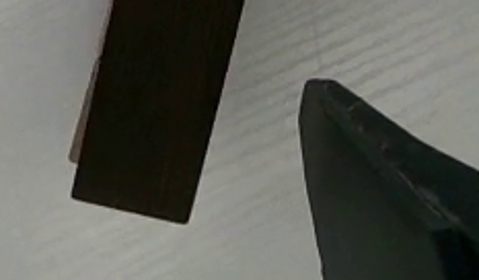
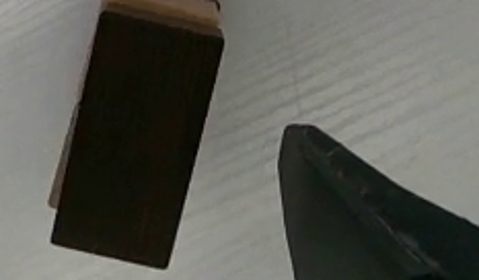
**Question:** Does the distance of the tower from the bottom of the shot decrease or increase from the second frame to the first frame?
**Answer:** Increase

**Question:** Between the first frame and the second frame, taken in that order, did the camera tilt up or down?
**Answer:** Up

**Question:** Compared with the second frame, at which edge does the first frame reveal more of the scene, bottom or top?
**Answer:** Bottom

